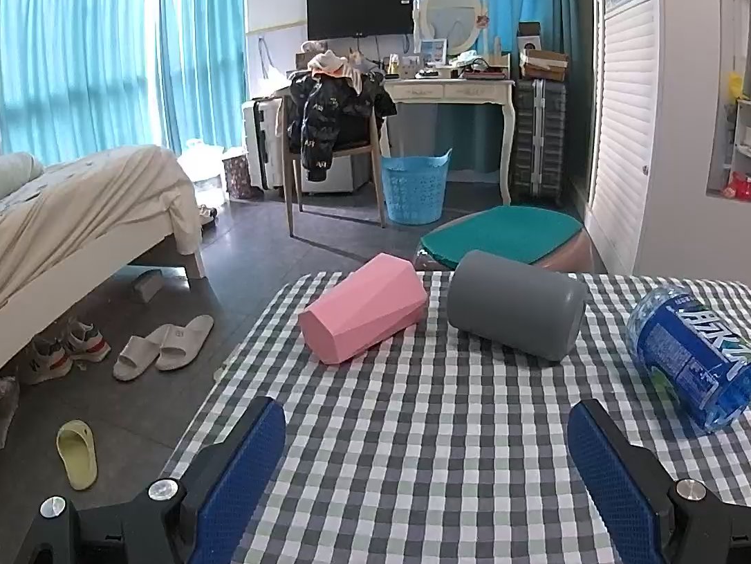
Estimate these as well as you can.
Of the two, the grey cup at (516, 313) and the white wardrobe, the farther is the white wardrobe.
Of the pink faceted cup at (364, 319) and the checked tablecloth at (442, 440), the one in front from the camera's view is the checked tablecloth.
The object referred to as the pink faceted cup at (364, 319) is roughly 10.9 cm long.
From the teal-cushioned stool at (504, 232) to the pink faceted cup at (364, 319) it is 43.7 cm.
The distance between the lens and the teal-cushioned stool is 70.8 cm.
